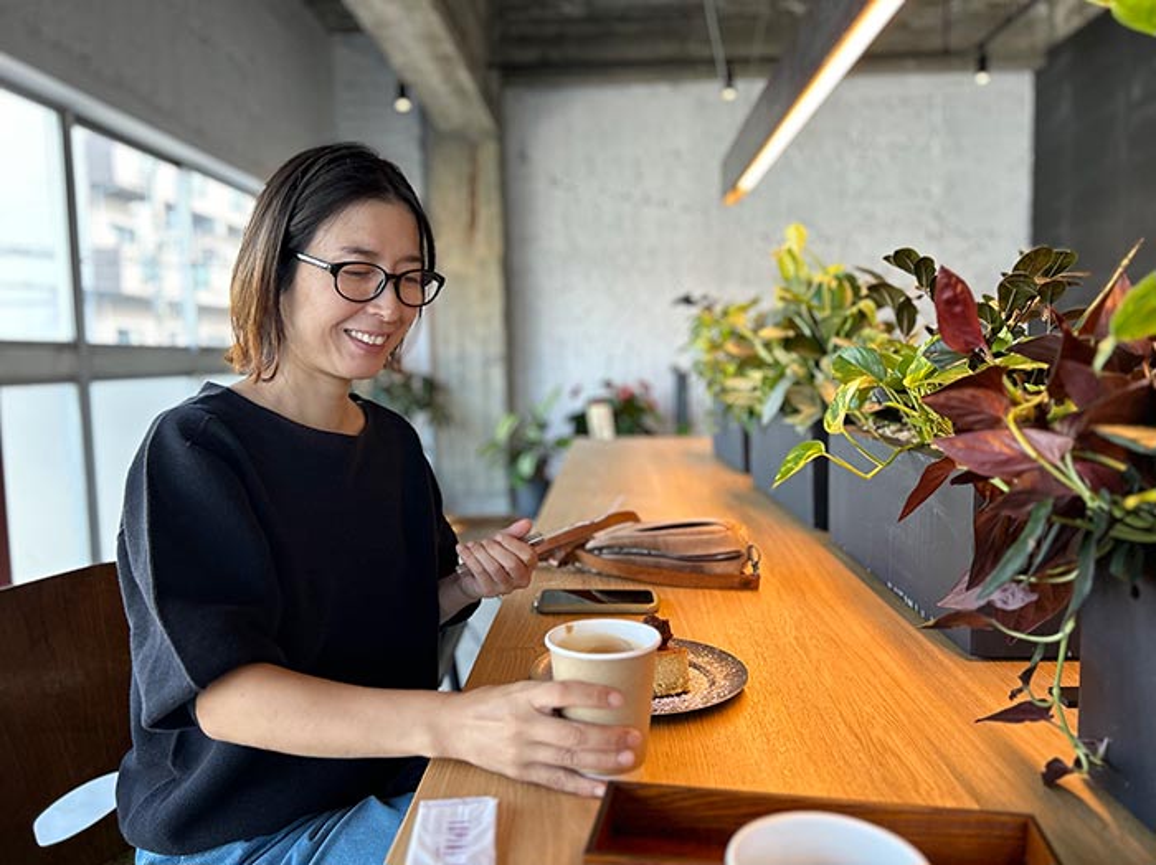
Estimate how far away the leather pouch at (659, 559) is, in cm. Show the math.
Endpoints: (559, 558), (760, 556)
Physical size ≈ 33.4 cm
Size in pixels = √((760 − 559)² + (558 − 556)²) = 201 px
Focal length ≈ 860 px
Distance from the camera = focal length × physical size ÷ size in pixels = 860 × 33.4 ÷ 201 = 142.9 cm
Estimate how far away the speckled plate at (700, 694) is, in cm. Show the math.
Endpoints: (529, 678), (736, 656)
Physical size ≈ 23.4 cm
Size in pixels = √((736 − 529)² + (678 − 656)²) = 208 px
Distance from the camera = focal length × physical size ÷ size in pixels = 860 × 23.4 ÷ 208 = 96.8 cm
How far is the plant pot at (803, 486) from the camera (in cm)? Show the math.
Endpoints: (814, 425), (814, 528)
Physical size ≈ 23.4 cm
Size in pixels = 528 − 425 = 103 px
Distance from the camera = focal length × physical size ÷ size in pixels = 860 × 23.4 ÷ 103 = 195.4 cm
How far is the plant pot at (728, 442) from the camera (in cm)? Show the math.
Endpoints: (715, 403), (747, 472)
Physical size ≈ 24.0 cm
Size in pixels = √((747 − 715)² + (472 − 403)²) = 76 px
Distance from the camera = focal length × physical size ÷ size in pixels = 860 × 24.0 ÷ 76 = 271.6 cm
